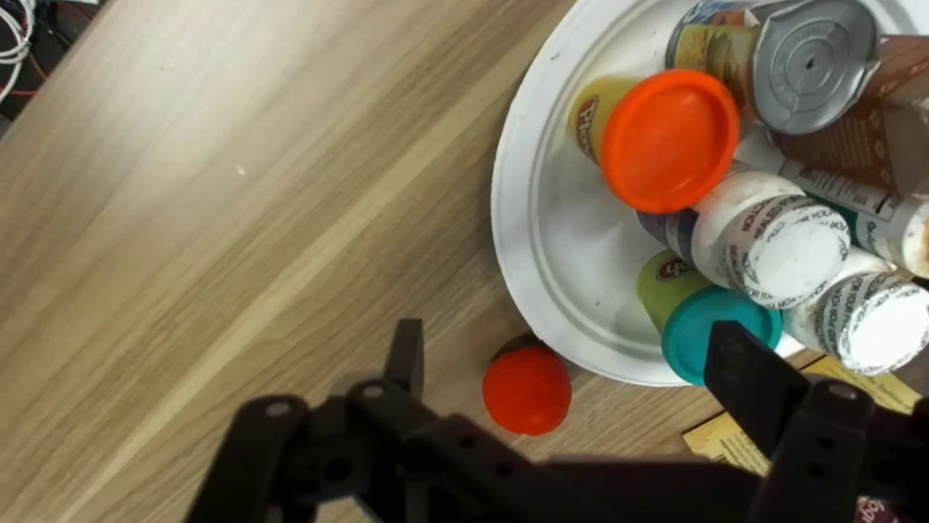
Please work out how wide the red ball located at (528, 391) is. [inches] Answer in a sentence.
The true width of the red ball located at (528, 391) is 1.8 in.
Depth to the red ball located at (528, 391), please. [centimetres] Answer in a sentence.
From where the picture was taken, the red ball located at (528, 391) is about 24.8 cm away.
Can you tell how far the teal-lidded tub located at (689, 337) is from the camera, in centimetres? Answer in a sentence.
Measured from the camera, the teal-lidded tub located at (689, 337) is 22.9 cm away.
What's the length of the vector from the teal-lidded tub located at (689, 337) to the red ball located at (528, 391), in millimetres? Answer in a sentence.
The red ball located at (528, 391) lies at a distance from the teal-lidded tub located at (689, 337) of about 75 mm.
